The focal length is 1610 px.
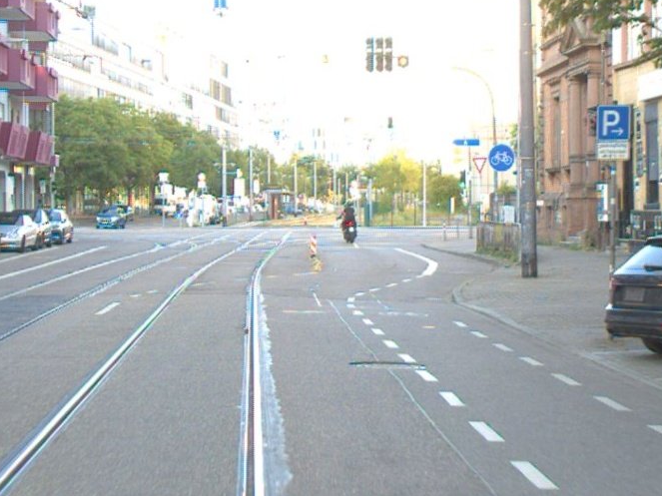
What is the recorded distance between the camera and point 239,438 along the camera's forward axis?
1075cm

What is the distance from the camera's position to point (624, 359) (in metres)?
17.8

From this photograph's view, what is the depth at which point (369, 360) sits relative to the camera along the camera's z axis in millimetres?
17074

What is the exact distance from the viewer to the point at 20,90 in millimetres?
67347

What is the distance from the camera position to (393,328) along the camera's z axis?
869 inches

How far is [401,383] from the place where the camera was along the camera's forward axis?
14.6 metres

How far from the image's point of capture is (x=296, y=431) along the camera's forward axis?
11.2m

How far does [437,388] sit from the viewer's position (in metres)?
14.3
